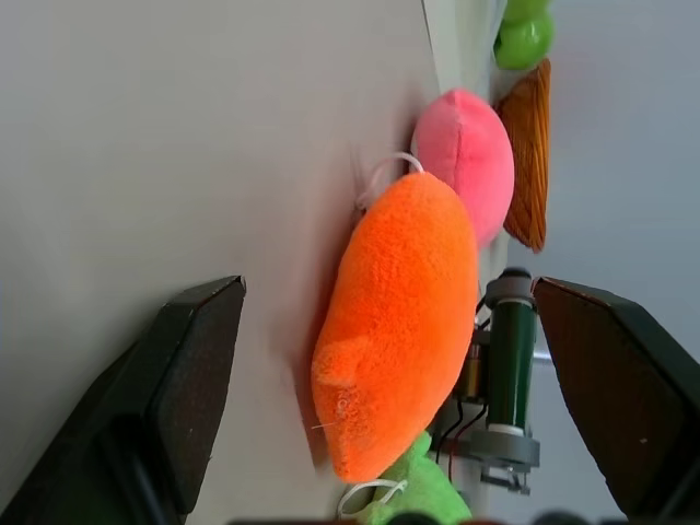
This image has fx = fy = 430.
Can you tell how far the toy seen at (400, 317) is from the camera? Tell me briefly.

Measured from the camera, the toy seen at (400, 317) is 0.132 m away.

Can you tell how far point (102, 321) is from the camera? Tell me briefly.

Measured from the camera, point (102, 321) is 0.076 m away.

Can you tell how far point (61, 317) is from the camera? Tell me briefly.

Measured from the camera, point (61, 317) is 0.070 m away.

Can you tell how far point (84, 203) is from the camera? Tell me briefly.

Measured from the camera, point (84, 203) is 0.072 m away.

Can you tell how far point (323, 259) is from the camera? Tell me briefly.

Measured from the camera, point (323, 259) is 0.150 m away.

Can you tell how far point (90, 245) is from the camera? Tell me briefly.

Measured from the camera, point (90, 245) is 0.073 m away.

